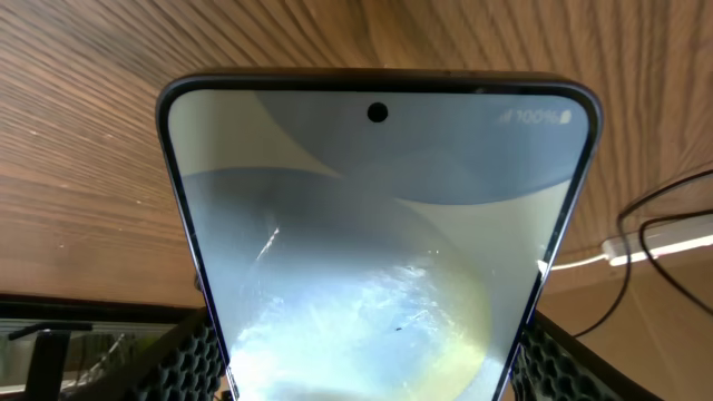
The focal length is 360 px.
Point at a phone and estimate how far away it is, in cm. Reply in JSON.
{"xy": [377, 185], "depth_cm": 6.9}
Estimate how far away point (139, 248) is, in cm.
25.1
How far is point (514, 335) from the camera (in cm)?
8.8
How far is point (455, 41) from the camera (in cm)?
12.8
